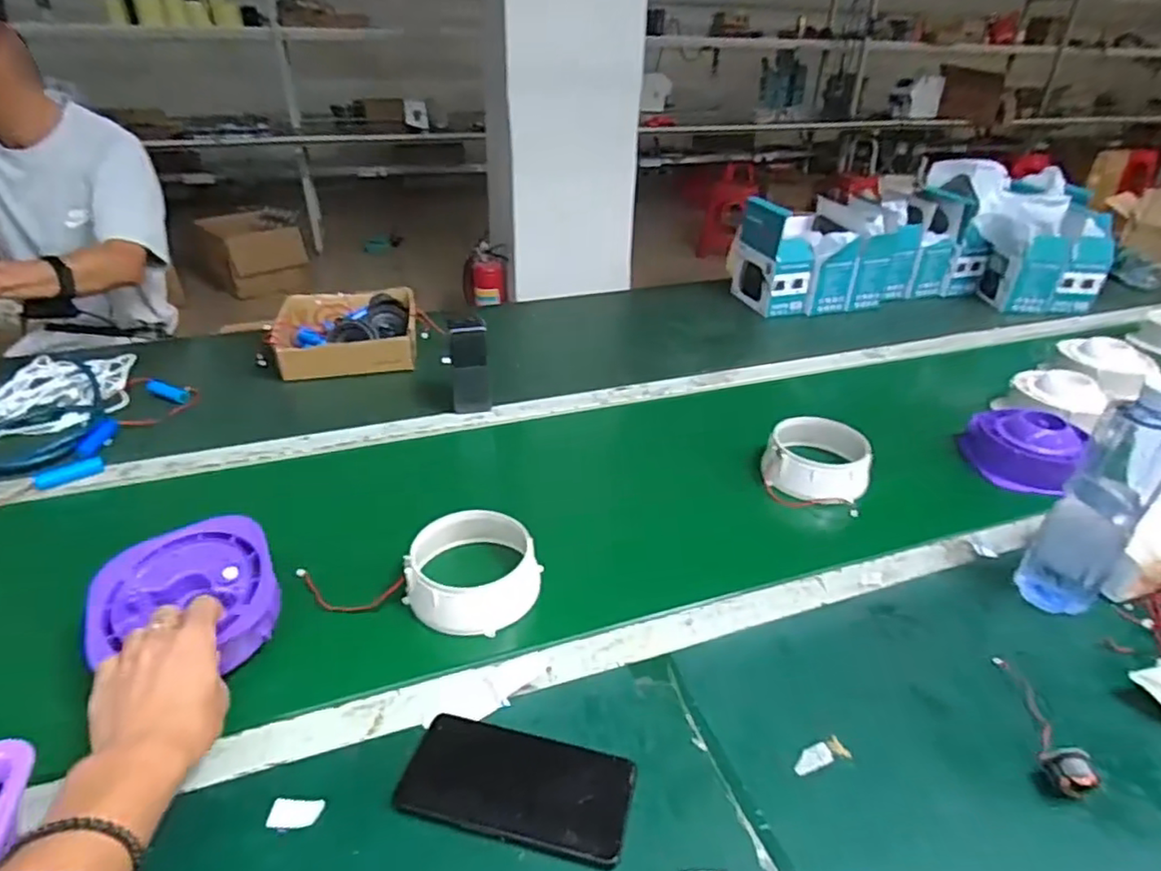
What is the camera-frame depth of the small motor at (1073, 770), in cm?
47.0
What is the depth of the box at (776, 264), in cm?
128.9
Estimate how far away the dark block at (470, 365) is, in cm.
90.8
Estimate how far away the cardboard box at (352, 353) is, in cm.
105.8
